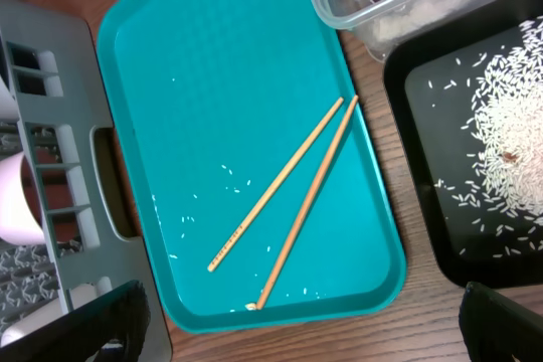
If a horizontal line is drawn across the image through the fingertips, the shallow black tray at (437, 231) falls above it.
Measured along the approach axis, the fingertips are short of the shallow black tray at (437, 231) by 15.5 cm.
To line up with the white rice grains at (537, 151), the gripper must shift right.
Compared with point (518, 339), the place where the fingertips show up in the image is higher.
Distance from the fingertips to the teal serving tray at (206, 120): 31.0 cm.
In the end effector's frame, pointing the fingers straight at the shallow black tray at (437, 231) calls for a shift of 11.0 cm right and 7.9 cm down.
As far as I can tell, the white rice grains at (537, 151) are 23.8 cm from the camera.
